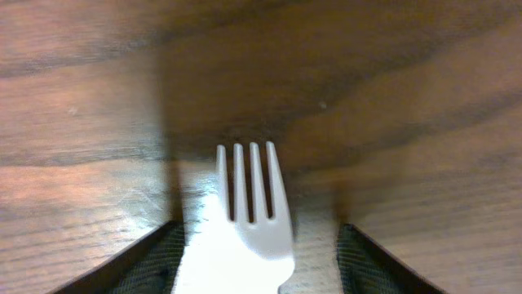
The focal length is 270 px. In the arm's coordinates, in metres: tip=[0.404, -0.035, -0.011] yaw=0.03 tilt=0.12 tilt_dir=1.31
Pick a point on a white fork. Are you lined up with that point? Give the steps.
White fork: at (259, 265)
Where the gripper would land: (257, 243)
Gap right in the picture ≈ 0.001 m
Gap up in the picture ≈ -0.005 m
Picture right, in the arm's axes = (cos(yaw), sin(yaw)) = (cos(0.03), sin(0.03)) = (1.000, 0.030)
Picture up, in the arm's axes = (-sin(yaw), cos(yaw)) = (-0.030, 1.000)
Move = gap right × picture right + gap up × picture up = 0.001 × (1.000, 0.030) + (-0.005) × (-0.030, 1.000) = (0.001, -0.005) m
Goal = tip + move = (0.404, -0.035) + (0.001, -0.005) = (0.405, -0.040) m
Length of the move = √(0.001² + (-0.005)²) = 0.005 m
Lined up (within 0.02 m)? 0.005 < 0.02, so yes
